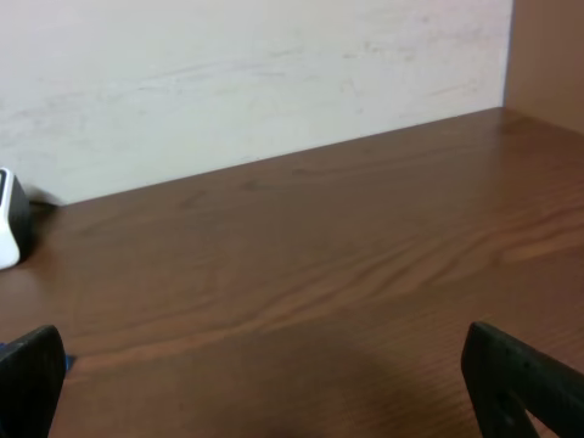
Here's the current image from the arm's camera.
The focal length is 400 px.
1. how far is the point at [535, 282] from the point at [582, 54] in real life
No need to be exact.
15 inches
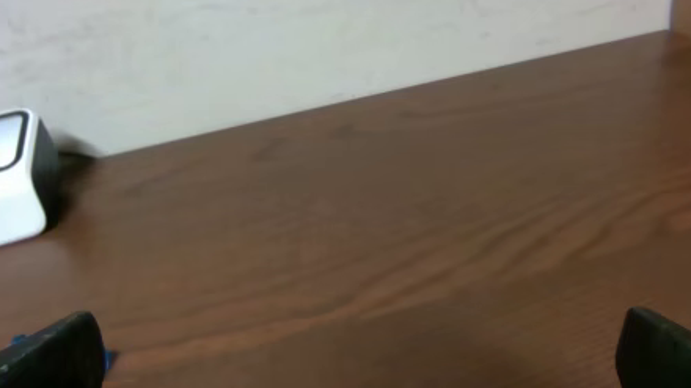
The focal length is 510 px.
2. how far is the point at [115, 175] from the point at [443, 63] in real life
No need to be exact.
16 inches
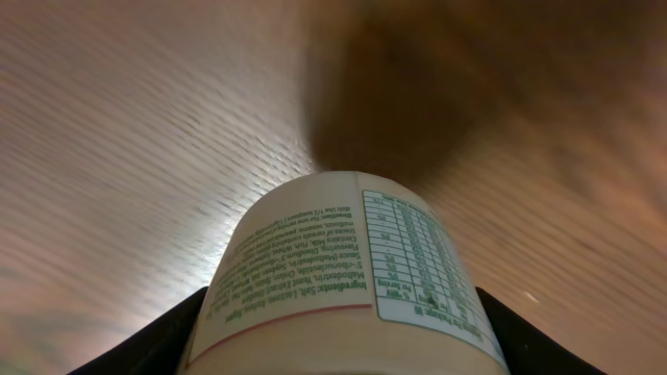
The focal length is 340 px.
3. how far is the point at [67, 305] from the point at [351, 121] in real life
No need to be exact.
7 inches
